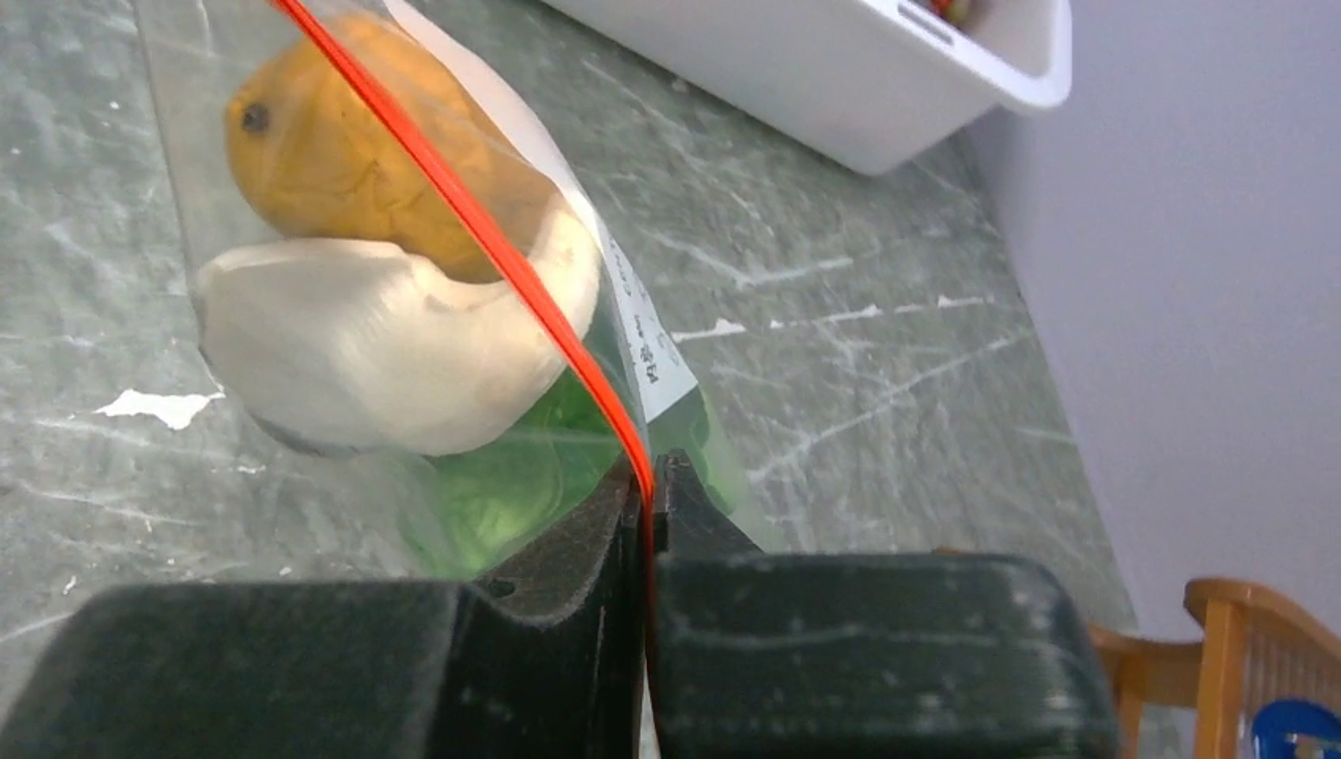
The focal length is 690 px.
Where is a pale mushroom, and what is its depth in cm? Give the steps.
Position in the image: (370, 354)
Endpoints: (374, 447), (383, 242)
Size in pixels = sqrt((383 - 374)^2 + (447 - 242)^2) = 205 px
Physical size: about 4.4 cm
Distance = focal length * physical size / size in pixels = 690 * 4.4 / 205 = 14.8 cm
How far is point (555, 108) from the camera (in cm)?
42.6
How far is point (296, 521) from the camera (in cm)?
30.8
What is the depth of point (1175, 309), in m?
0.471
